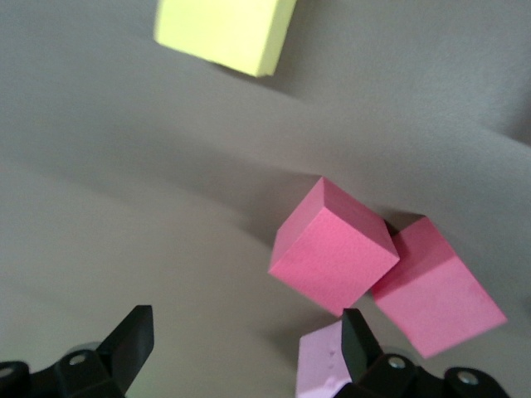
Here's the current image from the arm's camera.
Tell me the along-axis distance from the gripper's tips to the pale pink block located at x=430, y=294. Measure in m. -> 0.039 metres
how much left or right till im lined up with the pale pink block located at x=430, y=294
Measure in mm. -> 113 millimetres to the right
